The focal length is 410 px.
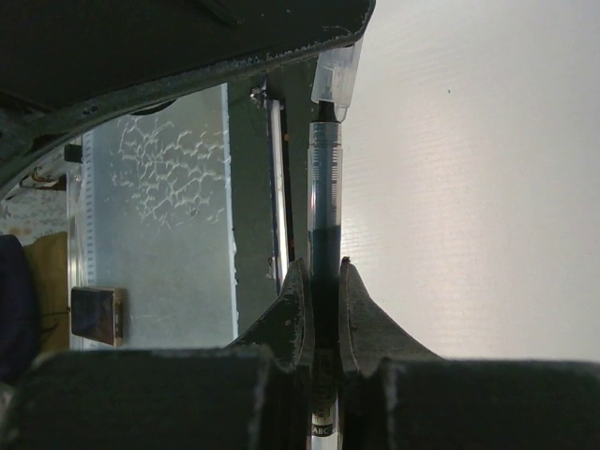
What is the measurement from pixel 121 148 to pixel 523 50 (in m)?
0.517

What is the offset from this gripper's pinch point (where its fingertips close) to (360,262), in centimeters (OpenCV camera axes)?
(3.5, 1.2, 15.2)

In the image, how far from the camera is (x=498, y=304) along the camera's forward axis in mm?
232

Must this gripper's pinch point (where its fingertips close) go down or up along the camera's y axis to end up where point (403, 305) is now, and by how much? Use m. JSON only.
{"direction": "down", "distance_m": 0.039}

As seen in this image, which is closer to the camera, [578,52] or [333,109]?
[333,109]

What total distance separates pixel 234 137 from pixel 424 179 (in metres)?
0.207

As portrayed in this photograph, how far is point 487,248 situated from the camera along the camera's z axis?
0.779 ft

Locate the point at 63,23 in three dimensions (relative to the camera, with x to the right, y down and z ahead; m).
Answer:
(-0.045, -0.038, 0.080)

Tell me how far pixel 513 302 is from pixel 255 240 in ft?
0.743

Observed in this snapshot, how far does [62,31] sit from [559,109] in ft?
0.762

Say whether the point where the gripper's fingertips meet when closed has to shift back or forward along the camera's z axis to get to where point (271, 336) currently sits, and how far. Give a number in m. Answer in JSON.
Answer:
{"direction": "back", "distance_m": 0.066}

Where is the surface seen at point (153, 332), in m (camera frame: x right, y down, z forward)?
(-0.178, 0.131, 0.508)

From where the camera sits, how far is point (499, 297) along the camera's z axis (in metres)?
0.232

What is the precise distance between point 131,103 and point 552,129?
8.65 inches

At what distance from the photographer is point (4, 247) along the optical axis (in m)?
0.945

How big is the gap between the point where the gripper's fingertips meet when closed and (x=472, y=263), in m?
0.136

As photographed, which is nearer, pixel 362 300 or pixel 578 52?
pixel 362 300

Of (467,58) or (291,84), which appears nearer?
(467,58)

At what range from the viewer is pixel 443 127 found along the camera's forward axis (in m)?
0.258

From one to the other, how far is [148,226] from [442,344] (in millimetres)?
392

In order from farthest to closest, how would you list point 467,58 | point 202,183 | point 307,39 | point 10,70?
1. point 202,183
2. point 467,58
3. point 307,39
4. point 10,70

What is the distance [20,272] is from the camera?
93.0 centimetres

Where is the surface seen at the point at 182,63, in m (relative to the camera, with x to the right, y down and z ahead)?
(-0.025, -0.034, 0.088)

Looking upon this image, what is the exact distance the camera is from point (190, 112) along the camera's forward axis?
0.459 metres

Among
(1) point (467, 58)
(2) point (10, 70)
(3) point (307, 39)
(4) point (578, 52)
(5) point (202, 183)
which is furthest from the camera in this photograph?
(5) point (202, 183)

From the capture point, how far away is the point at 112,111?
3.32 inches

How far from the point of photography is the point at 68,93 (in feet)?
0.260
